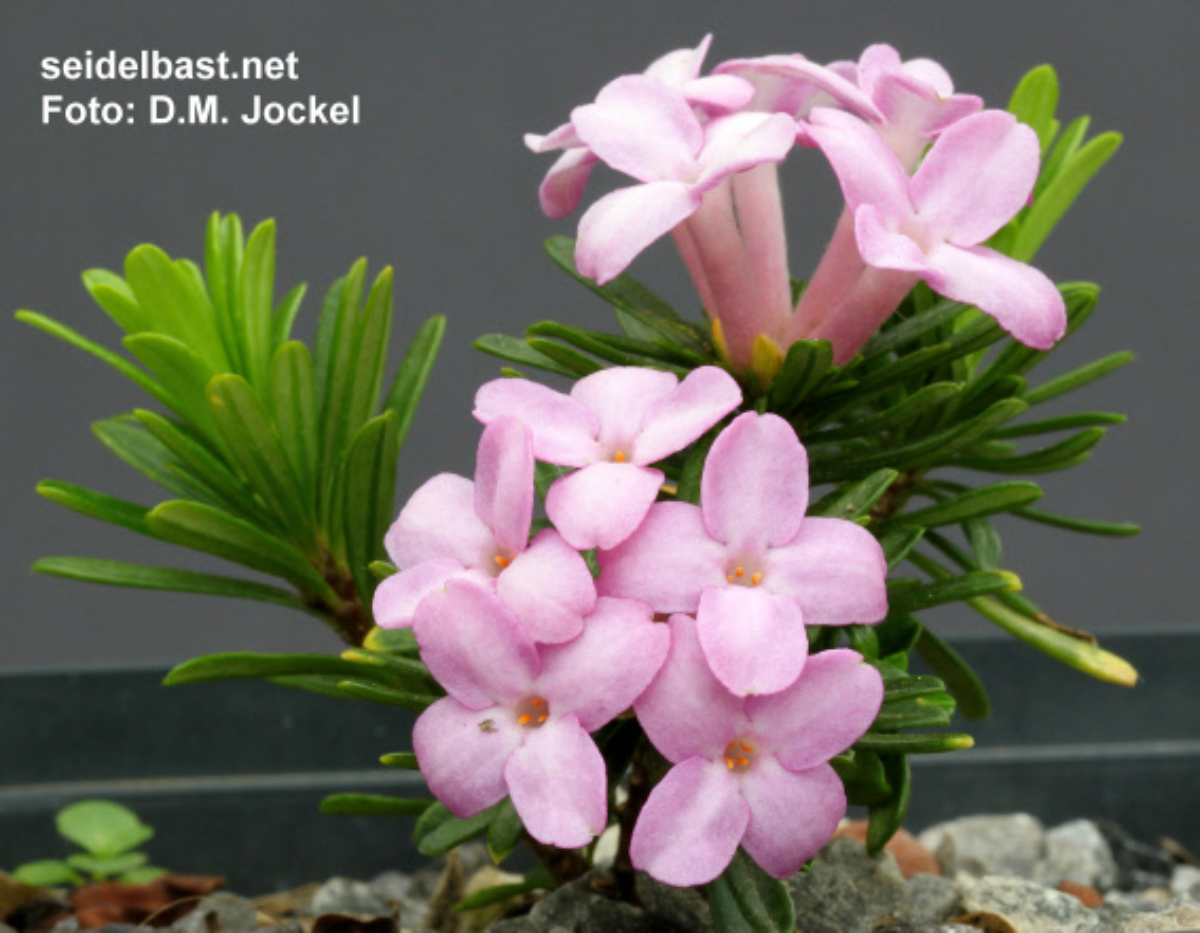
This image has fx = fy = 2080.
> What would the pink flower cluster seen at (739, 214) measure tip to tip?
Around 3.2 centimeters, longest side.
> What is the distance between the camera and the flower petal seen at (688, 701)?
11.0 centimeters, roughly.
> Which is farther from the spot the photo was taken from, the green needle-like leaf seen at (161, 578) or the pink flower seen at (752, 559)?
The green needle-like leaf sits farther back.
